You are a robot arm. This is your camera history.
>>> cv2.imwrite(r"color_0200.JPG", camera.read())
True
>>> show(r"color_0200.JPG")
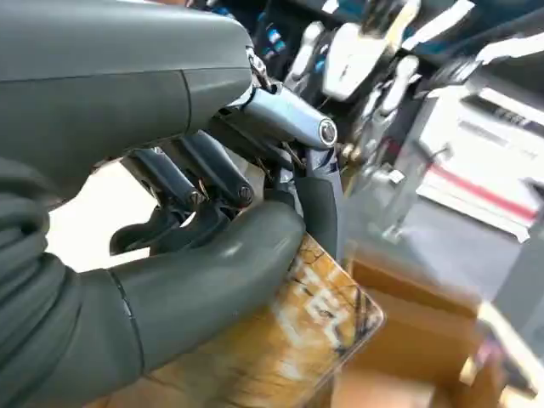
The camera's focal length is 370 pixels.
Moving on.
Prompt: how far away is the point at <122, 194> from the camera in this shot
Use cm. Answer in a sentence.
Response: The depth is 51cm.

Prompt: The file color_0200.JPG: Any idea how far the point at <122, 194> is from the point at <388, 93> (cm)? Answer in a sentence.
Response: It comes to 166cm.

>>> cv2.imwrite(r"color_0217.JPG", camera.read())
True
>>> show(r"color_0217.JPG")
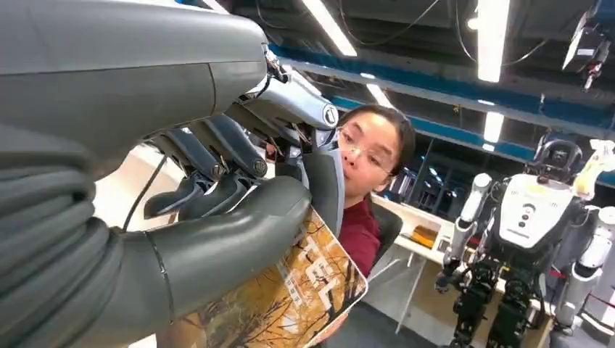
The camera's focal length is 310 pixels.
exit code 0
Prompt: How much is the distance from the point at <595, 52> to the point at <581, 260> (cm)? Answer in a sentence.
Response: I'd say 103cm.

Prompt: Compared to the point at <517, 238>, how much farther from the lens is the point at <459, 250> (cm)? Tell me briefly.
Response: About 26cm further away.

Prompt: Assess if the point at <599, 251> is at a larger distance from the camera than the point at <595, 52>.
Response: Nope.

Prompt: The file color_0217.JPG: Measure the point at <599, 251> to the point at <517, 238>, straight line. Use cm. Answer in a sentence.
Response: I'd say 30cm.

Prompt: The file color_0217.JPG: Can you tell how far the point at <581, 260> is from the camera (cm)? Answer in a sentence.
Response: I'd estimate 136cm.

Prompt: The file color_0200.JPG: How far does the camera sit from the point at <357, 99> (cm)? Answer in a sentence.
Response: It's roughly 192cm from the lens.

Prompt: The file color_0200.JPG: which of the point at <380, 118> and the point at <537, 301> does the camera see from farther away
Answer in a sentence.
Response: The farther one is the point at <380, 118>.

